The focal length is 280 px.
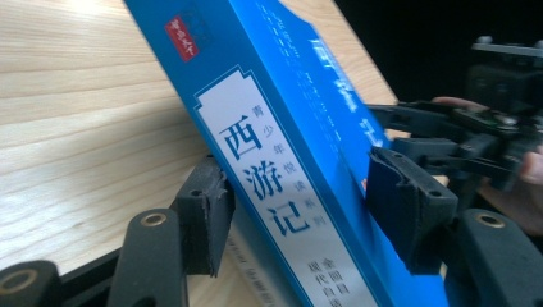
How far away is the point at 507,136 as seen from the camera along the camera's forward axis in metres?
0.186

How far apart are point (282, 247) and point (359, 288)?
1.32 inches

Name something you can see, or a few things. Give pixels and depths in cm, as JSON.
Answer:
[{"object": "book", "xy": [268, 127], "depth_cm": 7.5}]

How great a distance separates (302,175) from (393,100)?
0.458 metres

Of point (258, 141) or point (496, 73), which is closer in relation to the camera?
point (258, 141)

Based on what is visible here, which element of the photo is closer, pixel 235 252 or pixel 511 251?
pixel 511 251

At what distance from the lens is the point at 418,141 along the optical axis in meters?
0.162

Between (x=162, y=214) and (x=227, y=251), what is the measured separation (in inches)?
3.01

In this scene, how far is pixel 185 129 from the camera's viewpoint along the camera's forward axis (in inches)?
5.93

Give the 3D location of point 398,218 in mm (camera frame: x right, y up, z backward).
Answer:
(36, -18, -78)

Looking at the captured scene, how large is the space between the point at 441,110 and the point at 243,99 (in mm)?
226

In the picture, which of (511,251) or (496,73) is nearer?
(511,251)

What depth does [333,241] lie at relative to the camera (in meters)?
0.078

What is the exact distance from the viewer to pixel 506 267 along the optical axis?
0.050 m

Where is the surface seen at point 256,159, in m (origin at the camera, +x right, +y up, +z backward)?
(-0.004, -0.002, -0.078)

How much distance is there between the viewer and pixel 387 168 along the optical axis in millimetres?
84

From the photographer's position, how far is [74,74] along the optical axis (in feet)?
0.403

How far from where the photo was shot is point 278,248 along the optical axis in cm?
8.3
